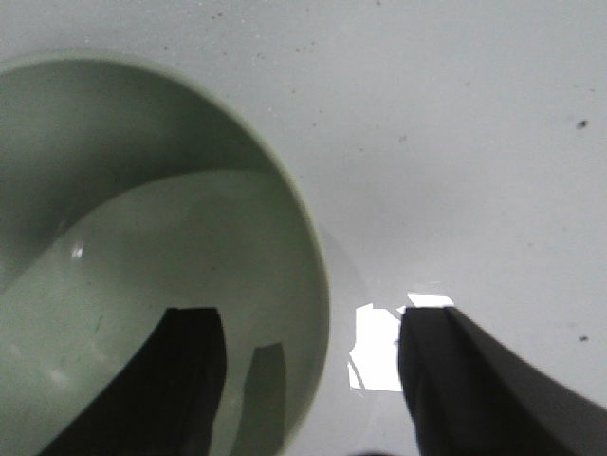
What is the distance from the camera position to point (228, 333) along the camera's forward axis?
18.6 centimetres

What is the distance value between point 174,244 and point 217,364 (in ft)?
0.295

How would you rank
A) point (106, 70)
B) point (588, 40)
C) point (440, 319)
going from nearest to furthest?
point (440, 319)
point (106, 70)
point (588, 40)

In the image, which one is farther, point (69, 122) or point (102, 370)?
point (102, 370)

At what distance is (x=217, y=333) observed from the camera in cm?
10.4

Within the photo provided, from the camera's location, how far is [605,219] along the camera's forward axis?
0.182 metres

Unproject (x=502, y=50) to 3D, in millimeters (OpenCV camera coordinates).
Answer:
(77, -63, 179)

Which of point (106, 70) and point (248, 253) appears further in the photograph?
point (248, 253)

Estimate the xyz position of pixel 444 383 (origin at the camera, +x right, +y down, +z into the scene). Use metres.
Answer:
(0.026, 0.030, 0.085)

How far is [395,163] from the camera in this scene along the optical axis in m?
0.183

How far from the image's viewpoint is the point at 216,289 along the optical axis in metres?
0.185

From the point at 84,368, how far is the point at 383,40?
6.86 inches

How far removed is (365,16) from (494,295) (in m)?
0.119

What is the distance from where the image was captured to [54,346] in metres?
0.186

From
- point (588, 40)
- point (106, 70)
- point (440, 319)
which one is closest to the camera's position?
point (440, 319)

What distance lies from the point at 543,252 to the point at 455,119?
62 mm

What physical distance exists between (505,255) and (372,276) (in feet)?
0.172

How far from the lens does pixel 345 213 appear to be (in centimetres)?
18.5

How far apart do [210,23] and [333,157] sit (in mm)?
70

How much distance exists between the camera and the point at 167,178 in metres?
0.183

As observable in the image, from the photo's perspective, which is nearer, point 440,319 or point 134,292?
point 440,319

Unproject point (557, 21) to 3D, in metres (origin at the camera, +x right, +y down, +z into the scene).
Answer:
(0.097, -0.074, 0.178)

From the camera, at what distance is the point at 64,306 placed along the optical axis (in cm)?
18.6
